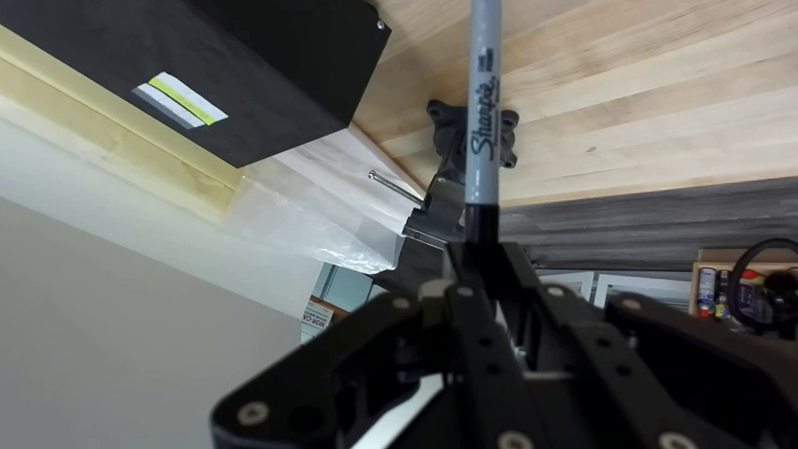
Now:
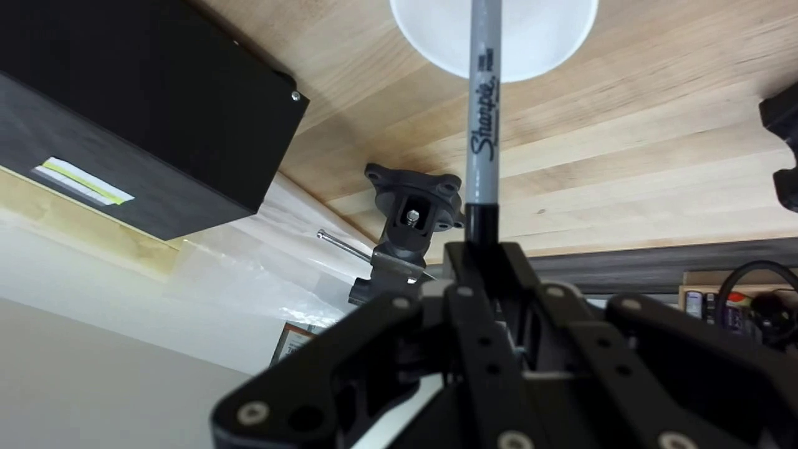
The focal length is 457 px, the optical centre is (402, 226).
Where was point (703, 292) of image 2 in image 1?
[717, 269]
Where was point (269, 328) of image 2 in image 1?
[310, 269]
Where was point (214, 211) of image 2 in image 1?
[306, 127]
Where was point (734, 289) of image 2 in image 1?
[749, 267]
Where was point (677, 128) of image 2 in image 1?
[738, 57]
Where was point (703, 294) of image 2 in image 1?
[717, 271]
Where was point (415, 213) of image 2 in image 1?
hidden
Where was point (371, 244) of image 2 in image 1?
[418, 188]
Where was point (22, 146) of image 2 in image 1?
[134, 62]
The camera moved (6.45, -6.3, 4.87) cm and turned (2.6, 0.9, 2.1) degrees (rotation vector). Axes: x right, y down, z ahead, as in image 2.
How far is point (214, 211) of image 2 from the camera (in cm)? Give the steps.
In image 1: (306, 127)
Lens distortion: small
Without the rotation = (306, 127) rotated by (-2.6, -0.9, -2.1) degrees = (296, 152)
Parallax in x = 296 − 214 = 82 px
Pixels from centre = 296 − 402 = -106 px
Depth = (focal length × move right − pixels from centre × move ahead) / parallax = (457 × 6.45 − (-106) × 4.87) / 82 = (2947.65 − (-516.22)) / 82 = 3463.87 / 82 = 42.2 cm
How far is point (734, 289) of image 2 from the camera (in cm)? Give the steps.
In image 1: (749, 267)
Lens distortion: small
Without the rotation = (749, 267) rotated by (-2.6, -0.9, -2.1) degrees = (741, 275)
Parallax in y = 275 − 289 = -14 px
Pixels from centre = 275 − 226 = 49 px
Depth = (focal length × move down − pixels from centre × move ahead) / parallax = (457 × (-6.3) − 49 × 4.87) / (-14) = (-2879.1 − 238.63) / (-14) = -3117.73 / (-14) = 222.7 cm
